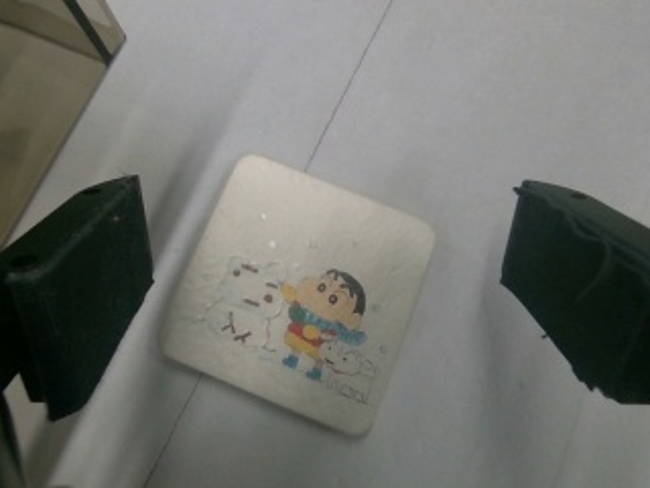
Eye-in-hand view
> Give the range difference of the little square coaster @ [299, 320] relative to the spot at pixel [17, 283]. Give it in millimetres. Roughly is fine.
54 mm
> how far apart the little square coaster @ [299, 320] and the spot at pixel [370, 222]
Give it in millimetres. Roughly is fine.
33 mm
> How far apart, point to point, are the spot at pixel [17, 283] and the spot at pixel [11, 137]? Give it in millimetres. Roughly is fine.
83 mm
